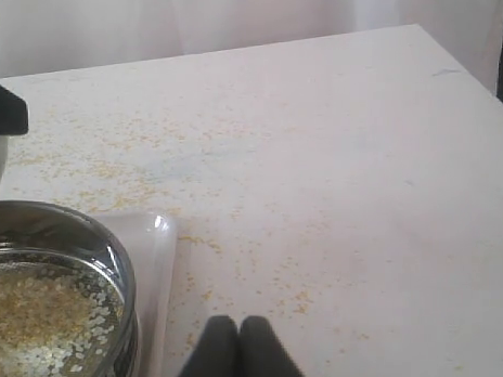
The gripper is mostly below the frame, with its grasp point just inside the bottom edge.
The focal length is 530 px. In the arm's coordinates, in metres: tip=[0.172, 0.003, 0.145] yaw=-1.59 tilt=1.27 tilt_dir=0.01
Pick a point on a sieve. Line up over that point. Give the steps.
Sieve: pixel (25, 241)
Going straight down, the gripper lands: below the image
Offset right in the image ≈ -0.149 m
Offset up in the image ≈ 0.205 m
Image right, in the arm's axes = (cos(yaw), sin(yaw)) = (cos(-1.59), sin(-1.59)) = (-0.019, -1.000)
Image up, in the arm's axes = (-sin(yaw), cos(yaw)) = (1.000, -0.019)
Move = offset right × image right + offset up × image up = -0.149 × (-0.019, -1.000) + 0.205 × (1.000, -0.019) = (0.208, 0.145) m
Target = tip + move = (0.172, 0.003) + (0.208, 0.145) = (0.380, 0.148) m
Length of the move = √(0.208² + 0.145²) = 0.254 m
Lined up already (within 0.02 m)? 0.254 ≥ 0.02, so no
